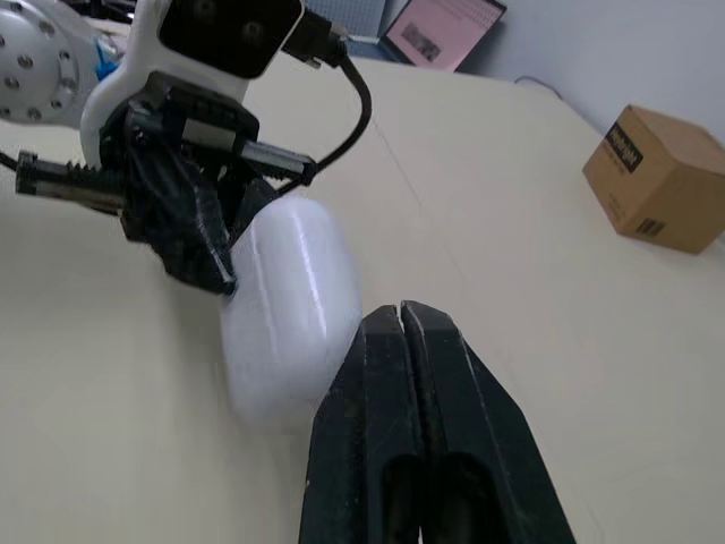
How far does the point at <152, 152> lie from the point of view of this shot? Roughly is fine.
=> Approx. 15 cm.
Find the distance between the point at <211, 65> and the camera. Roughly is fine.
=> Approx. 17 cm.
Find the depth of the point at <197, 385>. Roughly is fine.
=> Approx. 25 cm.
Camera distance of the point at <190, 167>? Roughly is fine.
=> Approx. 14 cm.
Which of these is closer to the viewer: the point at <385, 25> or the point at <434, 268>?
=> The point at <434, 268>.
